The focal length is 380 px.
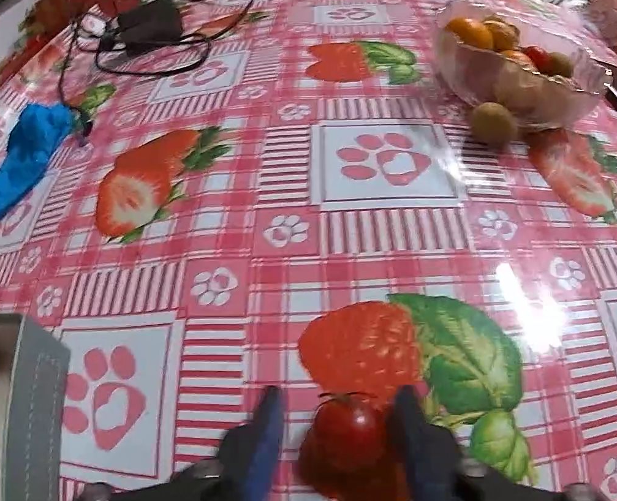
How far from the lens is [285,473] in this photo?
10.8 centimetres

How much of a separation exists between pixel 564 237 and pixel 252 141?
0.174 m

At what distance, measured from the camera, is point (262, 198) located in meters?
0.181

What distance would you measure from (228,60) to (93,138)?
0.122m

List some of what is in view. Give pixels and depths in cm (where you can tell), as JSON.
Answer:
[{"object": "small red tomato", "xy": [350, 430], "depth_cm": 9.9}, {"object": "grey wall", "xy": [35, 406], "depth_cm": 10.9}, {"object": "blue cloth", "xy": [26, 161]}, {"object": "greenish-brown fruit", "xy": [494, 121], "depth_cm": 18.0}]

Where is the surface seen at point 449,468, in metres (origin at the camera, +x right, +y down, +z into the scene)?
(0.032, 0.050, 0.071)

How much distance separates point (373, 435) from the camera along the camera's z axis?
0.099 m

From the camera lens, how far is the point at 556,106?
176 mm

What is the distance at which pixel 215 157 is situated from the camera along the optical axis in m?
0.203

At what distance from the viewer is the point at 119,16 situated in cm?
30.9

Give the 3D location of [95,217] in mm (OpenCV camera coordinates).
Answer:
(-120, -22, 189)

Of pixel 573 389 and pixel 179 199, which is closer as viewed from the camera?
pixel 573 389

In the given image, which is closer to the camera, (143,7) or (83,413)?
(83,413)

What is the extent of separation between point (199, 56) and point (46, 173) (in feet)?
0.540

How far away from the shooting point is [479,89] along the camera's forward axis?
0.627ft

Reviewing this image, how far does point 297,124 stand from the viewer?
0.703 ft

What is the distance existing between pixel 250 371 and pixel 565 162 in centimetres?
21.1

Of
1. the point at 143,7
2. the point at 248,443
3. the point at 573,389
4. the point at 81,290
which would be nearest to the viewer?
the point at 248,443
